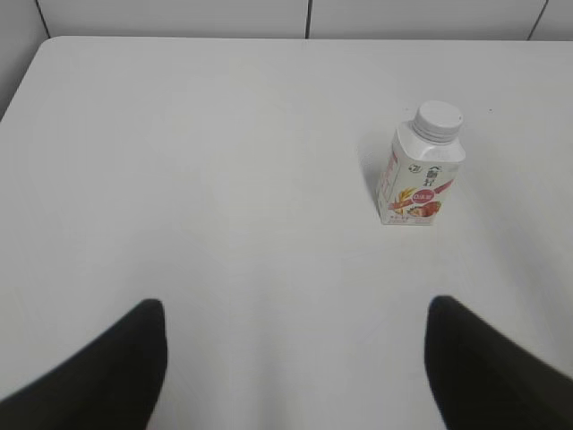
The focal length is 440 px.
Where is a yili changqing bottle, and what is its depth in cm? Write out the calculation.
Position in the image: (420, 175)
Endpoints: (404, 224), (443, 102)
Size in the image = sqrt((443 - 404)^2 + (224 - 102)^2) = 128 px
Real size: about 12.5 cm
Distance from the camera = focal length * real size / size in the image = 440 * 12.5 / 128 = 43.0 cm
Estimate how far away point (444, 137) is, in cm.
38.7
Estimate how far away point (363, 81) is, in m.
0.612
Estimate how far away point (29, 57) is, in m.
0.625
